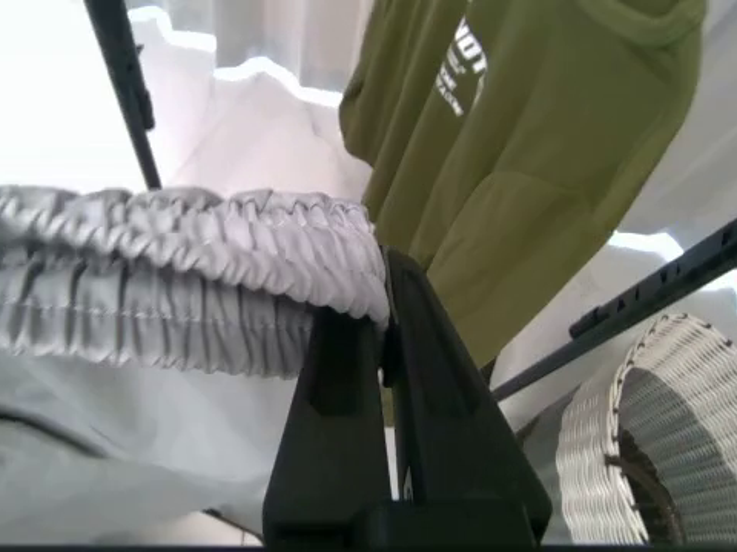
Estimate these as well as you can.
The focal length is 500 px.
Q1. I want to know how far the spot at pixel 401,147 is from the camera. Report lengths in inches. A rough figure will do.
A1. 23 in.

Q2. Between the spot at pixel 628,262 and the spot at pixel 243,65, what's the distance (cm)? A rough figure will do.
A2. 122 cm.

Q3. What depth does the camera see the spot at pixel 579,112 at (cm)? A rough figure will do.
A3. 31 cm.

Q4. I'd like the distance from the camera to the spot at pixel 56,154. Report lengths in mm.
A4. 1188 mm.

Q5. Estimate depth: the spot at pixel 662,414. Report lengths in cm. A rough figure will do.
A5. 93 cm.

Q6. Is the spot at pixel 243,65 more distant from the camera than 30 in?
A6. Yes.

